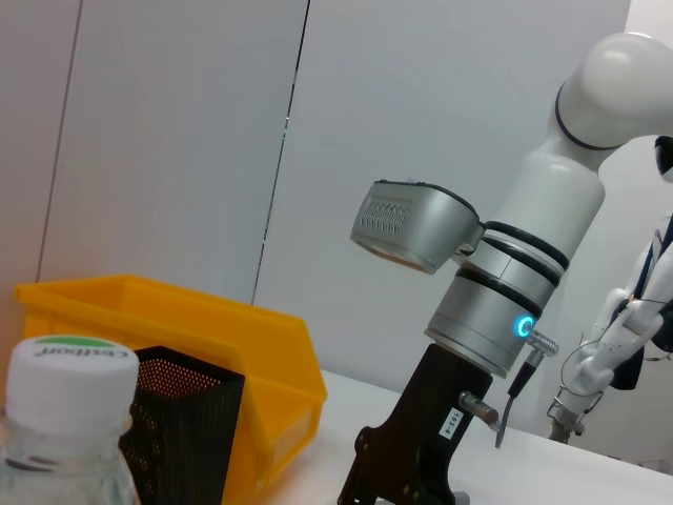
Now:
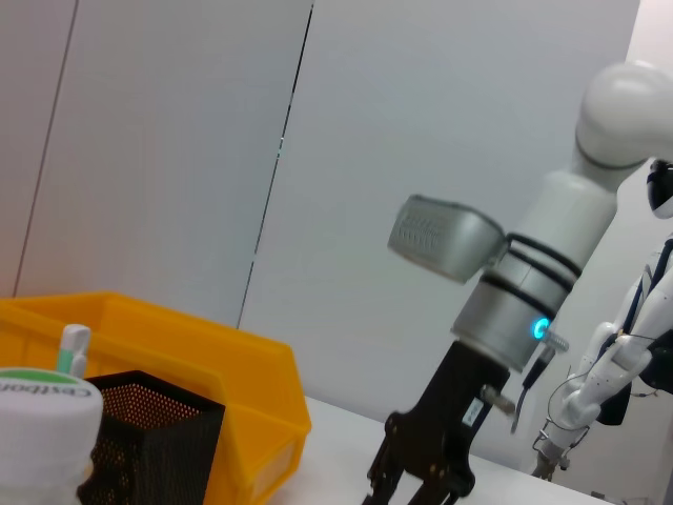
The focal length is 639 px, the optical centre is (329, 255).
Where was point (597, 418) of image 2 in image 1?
[611, 383]
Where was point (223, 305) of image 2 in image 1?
[237, 284]
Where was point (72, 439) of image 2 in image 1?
[114, 393]
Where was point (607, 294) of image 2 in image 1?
[617, 260]
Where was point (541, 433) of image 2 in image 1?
[555, 400]
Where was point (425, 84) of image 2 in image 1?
[427, 57]
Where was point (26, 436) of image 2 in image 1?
[75, 390]
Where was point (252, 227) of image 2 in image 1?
[262, 207]
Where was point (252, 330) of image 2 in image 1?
[266, 308]
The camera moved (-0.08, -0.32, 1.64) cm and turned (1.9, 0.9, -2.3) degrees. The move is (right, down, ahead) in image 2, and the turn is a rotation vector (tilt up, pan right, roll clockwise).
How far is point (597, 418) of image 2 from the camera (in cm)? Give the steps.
Same point in image 1: (611, 383)
Lens distortion: small
With the camera's turn undone = (611, 383) rotated by (-1.9, -0.9, 2.3) degrees = (595, 415)
Parallax in y = 415 − 418 = -3 px, too small to triangulate
Depth by eye ≈ 190.4 cm
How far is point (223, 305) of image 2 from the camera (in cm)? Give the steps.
Same point in image 1: (237, 284)
Lens distortion: small
With the camera's turn undone = (237, 284) rotated by (-1.9, -0.9, 2.3) degrees = (225, 301)
Parallax in y = 301 − 305 = -4 px, too small to triangulate
Depth by eye ≈ 83.7 cm
